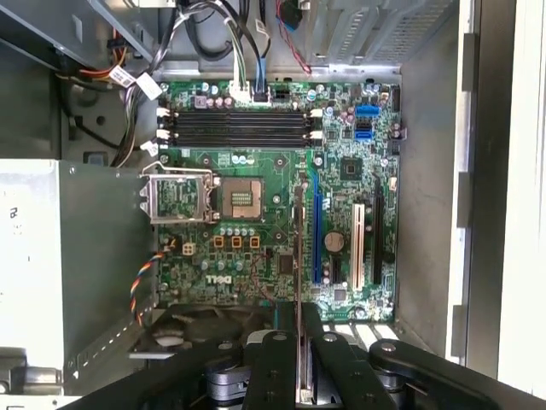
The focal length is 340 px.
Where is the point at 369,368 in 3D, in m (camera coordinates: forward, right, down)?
(0.093, 0.027, 0.045)

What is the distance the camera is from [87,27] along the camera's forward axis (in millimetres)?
294

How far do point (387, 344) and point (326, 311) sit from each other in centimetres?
24.5

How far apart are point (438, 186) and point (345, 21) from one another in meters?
0.145

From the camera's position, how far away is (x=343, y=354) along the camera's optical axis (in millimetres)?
104

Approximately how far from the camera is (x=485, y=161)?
185 millimetres

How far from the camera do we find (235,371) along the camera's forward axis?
0.104 meters

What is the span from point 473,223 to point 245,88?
223 mm

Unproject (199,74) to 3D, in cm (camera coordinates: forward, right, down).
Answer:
(34.7, -7.7, -13.8)

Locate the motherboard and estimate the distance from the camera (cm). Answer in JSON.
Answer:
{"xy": [256, 170], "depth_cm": 34.3}

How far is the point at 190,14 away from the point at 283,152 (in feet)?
0.499

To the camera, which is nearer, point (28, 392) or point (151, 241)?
point (28, 392)

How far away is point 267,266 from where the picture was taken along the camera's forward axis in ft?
1.144

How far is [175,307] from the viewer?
0.293 meters

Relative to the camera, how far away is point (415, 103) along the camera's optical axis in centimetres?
30.4

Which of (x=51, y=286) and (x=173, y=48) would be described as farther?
(x=173, y=48)

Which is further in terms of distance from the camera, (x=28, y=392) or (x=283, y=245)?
(x=283, y=245)

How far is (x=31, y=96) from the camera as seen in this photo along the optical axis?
325 millimetres
